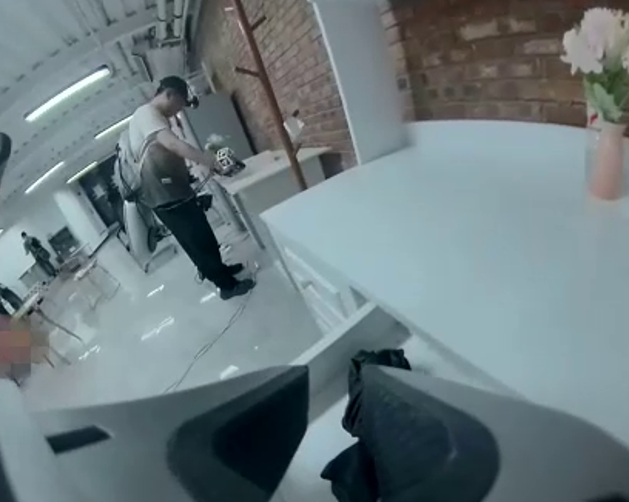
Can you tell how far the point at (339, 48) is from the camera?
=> The point at (339, 48) sits about 0.53 m away.
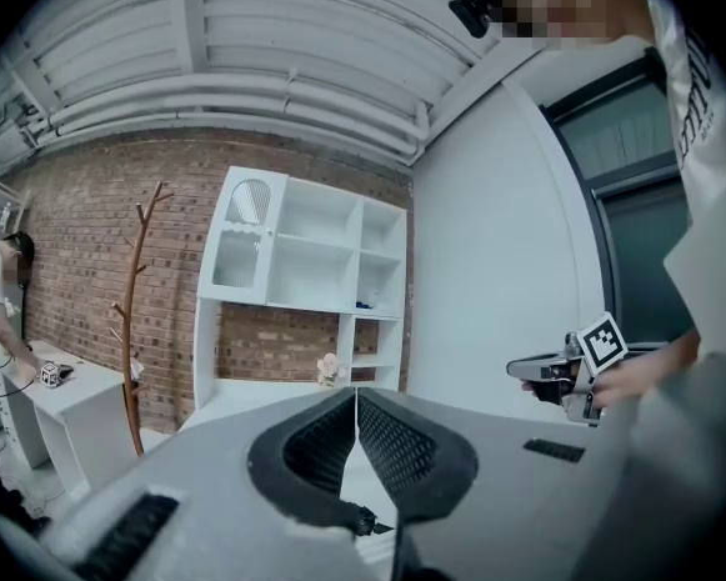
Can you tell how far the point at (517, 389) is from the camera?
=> The point at (517, 389) sits about 0.67 m away.
